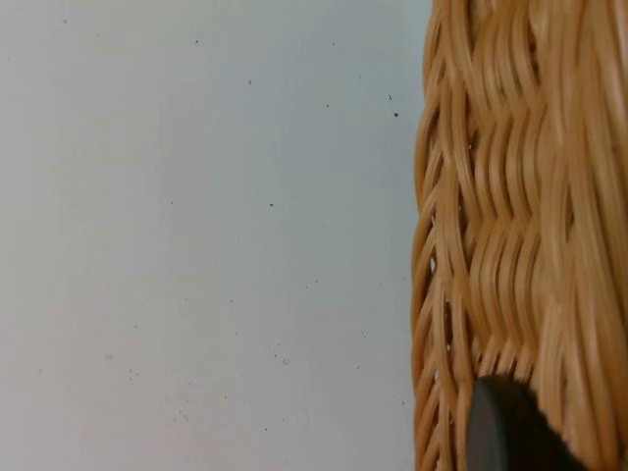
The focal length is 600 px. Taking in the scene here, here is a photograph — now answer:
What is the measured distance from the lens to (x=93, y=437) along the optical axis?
27.3 cm

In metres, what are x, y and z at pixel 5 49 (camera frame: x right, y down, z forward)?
(-0.141, -0.089, 0.274)

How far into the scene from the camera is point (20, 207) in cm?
27.0

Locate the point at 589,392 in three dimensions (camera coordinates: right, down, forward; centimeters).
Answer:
(4.3, 2.3, 9.7)

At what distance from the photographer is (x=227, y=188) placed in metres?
0.306

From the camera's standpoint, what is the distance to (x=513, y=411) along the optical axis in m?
0.099

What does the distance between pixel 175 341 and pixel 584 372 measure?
225 mm

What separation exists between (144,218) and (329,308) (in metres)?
0.104

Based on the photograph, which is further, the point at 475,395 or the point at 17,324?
the point at 17,324

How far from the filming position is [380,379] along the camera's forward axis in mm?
323

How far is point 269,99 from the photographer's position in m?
0.317

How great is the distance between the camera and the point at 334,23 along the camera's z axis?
0.327 meters

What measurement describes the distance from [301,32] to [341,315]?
0.500 ft

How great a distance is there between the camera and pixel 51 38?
282 millimetres

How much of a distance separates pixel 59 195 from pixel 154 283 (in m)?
0.058

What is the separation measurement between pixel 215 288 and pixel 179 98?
0.318 ft

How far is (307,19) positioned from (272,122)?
0.060m

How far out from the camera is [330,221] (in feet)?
1.050

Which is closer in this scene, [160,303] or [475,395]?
[475,395]

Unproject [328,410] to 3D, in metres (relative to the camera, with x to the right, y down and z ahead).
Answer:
(0.005, 0.086, 0.314)
